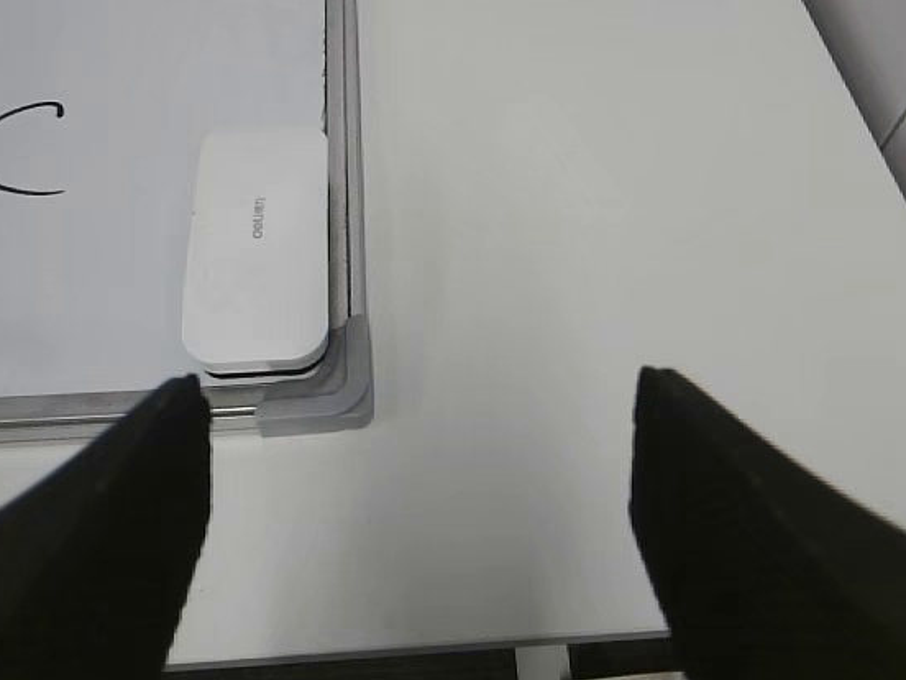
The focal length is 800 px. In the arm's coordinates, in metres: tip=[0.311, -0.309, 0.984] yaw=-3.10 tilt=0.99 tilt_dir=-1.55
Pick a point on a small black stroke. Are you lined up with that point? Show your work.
Small black stroke: at (59, 110)
Going straight down, the gripper lands at: (393, 631)
Offset right in the picture: about -0.179 m
Offset up in the picture: about 0.261 m
Picture right, in the arm's axes = (cos(yaw), sin(yaw)) = (cos(-3.10), sin(-3.10)) = (-0.999, -0.042)
Picture up, in the arm's axes = (-sin(yaw), cos(yaw)) = (0.042, -0.999)
Move = offset right * picture right + offset up * picture up = -0.179 * (-0.999, -0.042) + 0.261 * (0.042, -0.999) = (0.190, -0.253) m
Target = tip + move = (0.311, -0.309) + (0.190, -0.253) = (0.501, -0.562) m
Distance to move = sqrt(0.190^2 + (-0.253)^2) = 0.316 m
Lined up (within 0.02 m)? 0.316 >= 0.02, so no
